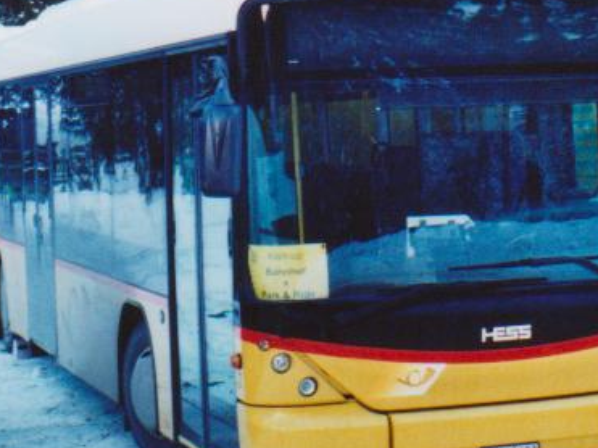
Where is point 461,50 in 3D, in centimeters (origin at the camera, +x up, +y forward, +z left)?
(82, 689, -77)

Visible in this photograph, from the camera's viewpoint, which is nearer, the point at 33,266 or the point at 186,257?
the point at 186,257

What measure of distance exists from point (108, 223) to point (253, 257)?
2.94 metres

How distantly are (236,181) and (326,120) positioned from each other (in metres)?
0.52

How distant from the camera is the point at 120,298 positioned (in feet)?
30.3

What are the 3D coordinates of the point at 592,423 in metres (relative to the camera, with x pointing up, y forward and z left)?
(-0.97, 7.14, -1.42)

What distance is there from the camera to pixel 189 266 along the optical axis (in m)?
7.80

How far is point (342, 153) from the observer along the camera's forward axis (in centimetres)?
674

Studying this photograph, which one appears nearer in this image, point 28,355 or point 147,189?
point 147,189

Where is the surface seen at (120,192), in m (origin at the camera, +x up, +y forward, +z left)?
(0.20, 9.22, 1.11)

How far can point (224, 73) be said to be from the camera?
6962 millimetres

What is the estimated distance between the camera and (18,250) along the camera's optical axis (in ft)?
42.1

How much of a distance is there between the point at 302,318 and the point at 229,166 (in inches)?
30.5

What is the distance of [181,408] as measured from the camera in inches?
317

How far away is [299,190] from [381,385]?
98cm

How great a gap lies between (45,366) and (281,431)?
670 centimetres

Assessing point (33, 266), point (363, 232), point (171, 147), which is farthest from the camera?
point (33, 266)

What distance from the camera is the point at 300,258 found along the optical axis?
22.0 ft

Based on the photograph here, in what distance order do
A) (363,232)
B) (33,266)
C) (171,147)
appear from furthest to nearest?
1. (33,266)
2. (171,147)
3. (363,232)

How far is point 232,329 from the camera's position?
7.01 metres

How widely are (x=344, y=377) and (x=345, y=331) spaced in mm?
214

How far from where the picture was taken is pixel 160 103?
27.5 feet

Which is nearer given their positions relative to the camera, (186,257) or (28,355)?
(186,257)
